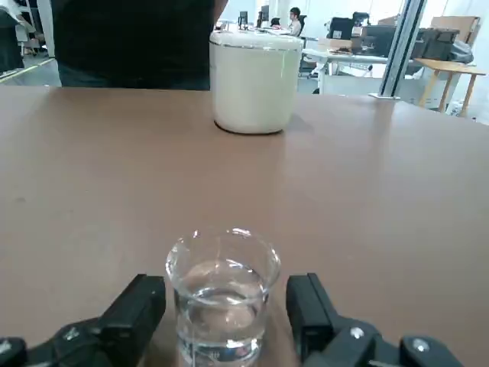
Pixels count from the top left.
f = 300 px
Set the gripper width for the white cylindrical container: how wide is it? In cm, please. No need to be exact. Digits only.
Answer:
13
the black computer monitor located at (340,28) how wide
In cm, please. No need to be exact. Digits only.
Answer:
18
